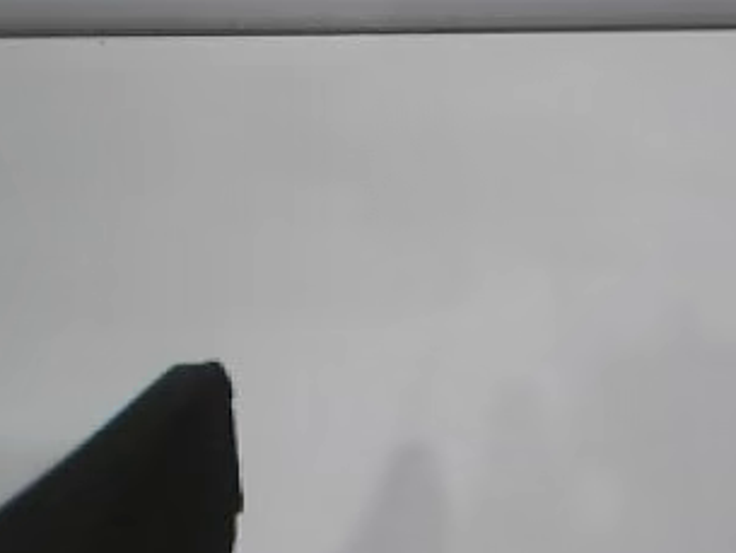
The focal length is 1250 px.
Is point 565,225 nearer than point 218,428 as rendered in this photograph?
No

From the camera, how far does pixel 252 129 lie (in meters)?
0.296

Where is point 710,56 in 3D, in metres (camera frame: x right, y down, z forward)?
(0.092, -0.059, 0.325)

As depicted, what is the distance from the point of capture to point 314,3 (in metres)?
0.324

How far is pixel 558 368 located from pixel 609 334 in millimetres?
16

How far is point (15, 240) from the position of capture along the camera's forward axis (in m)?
0.279

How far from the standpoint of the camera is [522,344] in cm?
28.9

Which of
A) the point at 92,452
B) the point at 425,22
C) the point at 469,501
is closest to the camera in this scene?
the point at 92,452

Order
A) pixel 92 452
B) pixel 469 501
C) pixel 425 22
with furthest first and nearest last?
pixel 425 22
pixel 469 501
pixel 92 452

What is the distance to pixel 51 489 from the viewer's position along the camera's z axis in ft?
0.326

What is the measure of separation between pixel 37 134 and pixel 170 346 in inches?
2.23

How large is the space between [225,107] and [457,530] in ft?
0.361

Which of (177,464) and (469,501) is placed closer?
(177,464)

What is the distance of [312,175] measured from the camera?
0.294 m

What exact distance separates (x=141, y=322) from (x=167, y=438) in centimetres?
17.3

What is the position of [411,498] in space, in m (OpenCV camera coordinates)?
(0.010, 0.047, 0.274)

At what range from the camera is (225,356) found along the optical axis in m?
0.278

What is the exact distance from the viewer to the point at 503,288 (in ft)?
0.960

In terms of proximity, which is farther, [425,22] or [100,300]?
[425,22]

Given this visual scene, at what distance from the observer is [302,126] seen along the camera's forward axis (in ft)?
0.977

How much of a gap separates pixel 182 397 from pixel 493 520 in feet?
0.566

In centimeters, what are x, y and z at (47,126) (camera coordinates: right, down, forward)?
(-7.1, -3.4, 28.8)
